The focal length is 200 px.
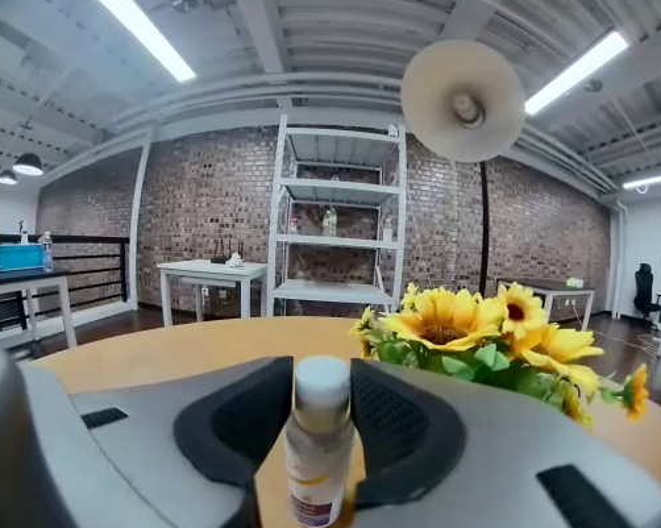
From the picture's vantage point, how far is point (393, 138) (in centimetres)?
139.7

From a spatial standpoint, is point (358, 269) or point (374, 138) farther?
point (358, 269)

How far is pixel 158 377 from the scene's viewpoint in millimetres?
211

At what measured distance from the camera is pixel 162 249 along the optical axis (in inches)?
83.02

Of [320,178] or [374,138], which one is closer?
[374,138]

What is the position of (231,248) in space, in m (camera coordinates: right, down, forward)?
(-1.144, -0.179, 2.127)

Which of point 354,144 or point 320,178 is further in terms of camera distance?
point 320,178

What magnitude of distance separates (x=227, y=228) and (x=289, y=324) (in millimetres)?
2021

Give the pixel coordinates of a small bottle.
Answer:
(319, 458)

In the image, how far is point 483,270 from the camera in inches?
12.10

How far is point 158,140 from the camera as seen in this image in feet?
6.506

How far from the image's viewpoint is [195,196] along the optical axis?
207.3 cm

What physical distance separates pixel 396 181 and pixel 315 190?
104.7cm

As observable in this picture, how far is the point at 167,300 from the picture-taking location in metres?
1.382

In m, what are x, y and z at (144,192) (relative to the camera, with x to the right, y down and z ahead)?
(-2.613, -0.990, 2.046)

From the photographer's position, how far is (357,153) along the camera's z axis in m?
1.727

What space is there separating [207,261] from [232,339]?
5.987 ft

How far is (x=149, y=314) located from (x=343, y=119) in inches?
135.76
